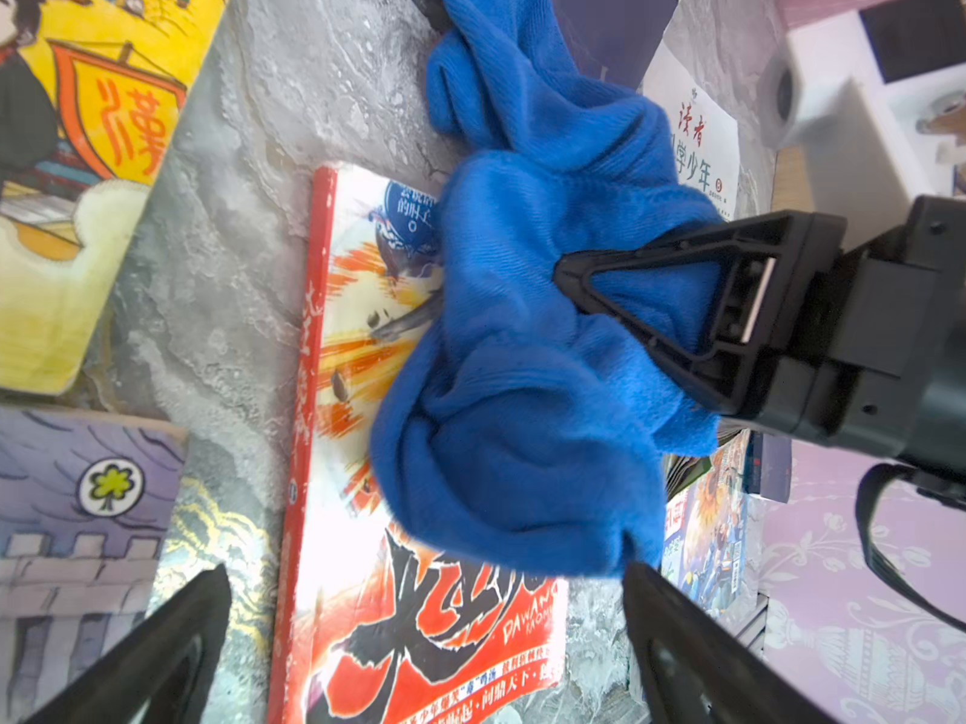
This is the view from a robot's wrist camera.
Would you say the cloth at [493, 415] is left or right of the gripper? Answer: right
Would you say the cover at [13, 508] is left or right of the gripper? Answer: left
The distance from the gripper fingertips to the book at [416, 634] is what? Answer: about 8.4 centimetres
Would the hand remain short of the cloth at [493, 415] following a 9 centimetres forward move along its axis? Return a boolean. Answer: false
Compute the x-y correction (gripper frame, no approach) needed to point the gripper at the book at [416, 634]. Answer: 0.4 centimetres left / 7.7 centimetres down
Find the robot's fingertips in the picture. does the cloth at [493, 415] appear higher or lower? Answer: higher
